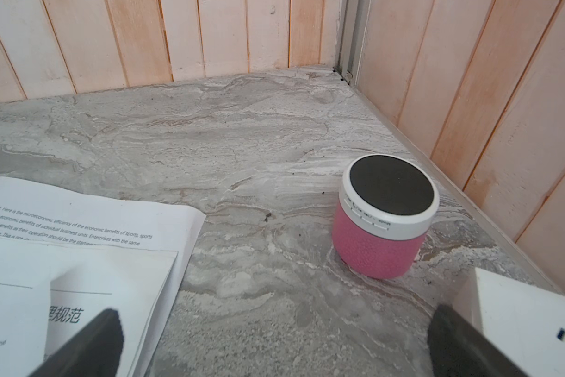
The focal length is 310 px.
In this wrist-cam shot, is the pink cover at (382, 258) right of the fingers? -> yes
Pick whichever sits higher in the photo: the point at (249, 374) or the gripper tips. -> the gripper tips
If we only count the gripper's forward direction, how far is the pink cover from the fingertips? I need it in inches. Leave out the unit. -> 3.4
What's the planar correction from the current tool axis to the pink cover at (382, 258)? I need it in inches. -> right: 2.9, then down: 2.5
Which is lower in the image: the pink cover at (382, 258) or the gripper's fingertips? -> the gripper's fingertips
